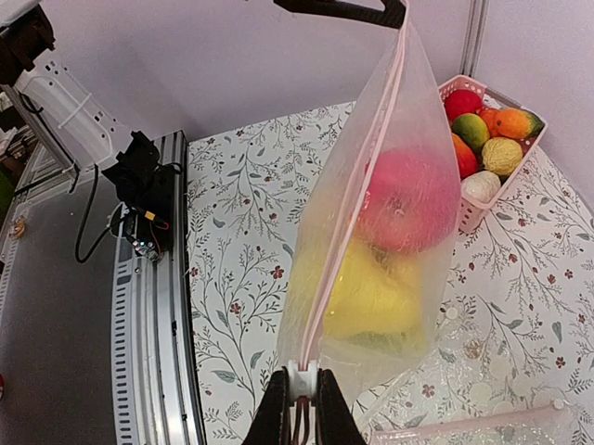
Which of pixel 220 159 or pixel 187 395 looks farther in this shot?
pixel 220 159

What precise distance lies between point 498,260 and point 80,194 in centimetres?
82.8

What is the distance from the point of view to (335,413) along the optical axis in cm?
6.6

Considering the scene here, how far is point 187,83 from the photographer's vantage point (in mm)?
586

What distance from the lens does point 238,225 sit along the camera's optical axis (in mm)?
494

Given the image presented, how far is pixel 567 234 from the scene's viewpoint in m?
0.398

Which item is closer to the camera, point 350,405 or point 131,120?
point 350,405

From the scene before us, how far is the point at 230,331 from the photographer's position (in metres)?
0.396

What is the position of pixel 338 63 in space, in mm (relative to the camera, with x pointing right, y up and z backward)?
(87, 343, -628)

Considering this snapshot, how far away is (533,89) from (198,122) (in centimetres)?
74.4

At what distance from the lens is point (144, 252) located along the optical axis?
465 mm

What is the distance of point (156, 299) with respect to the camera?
0.433m

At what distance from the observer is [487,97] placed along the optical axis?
51.7cm

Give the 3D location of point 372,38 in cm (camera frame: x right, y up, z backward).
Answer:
(15.9, 39.2, -59.0)

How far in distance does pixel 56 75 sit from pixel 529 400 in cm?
73.8

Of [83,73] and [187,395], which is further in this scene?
[83,73]

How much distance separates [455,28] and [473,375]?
722mm

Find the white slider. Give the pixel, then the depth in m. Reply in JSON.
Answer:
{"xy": [303, 380], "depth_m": 0.087}
